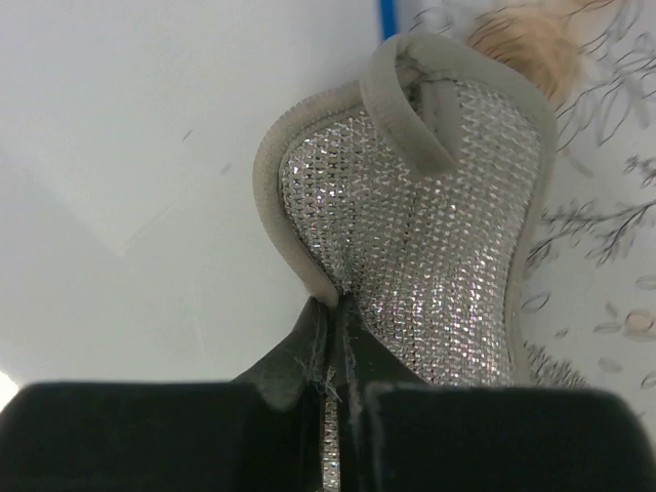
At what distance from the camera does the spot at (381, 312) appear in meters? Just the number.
0.144
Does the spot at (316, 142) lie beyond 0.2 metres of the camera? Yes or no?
no
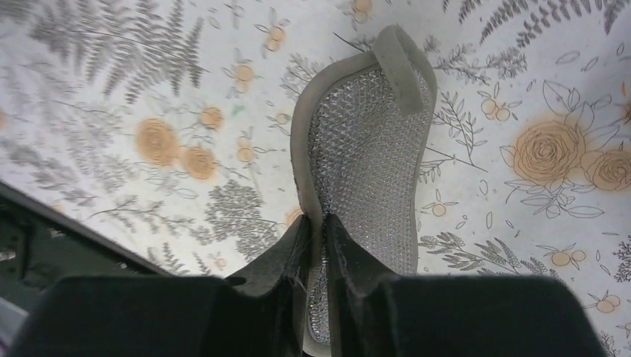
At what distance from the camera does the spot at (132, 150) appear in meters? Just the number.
0.273
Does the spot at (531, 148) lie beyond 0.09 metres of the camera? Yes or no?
yes
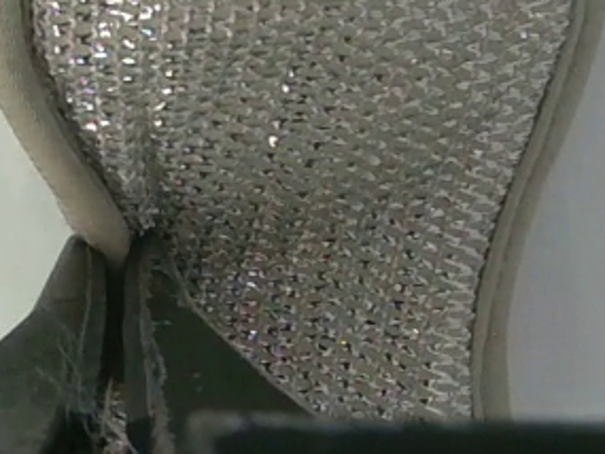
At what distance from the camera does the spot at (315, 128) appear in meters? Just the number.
0.132
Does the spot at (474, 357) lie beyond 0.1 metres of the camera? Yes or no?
yes
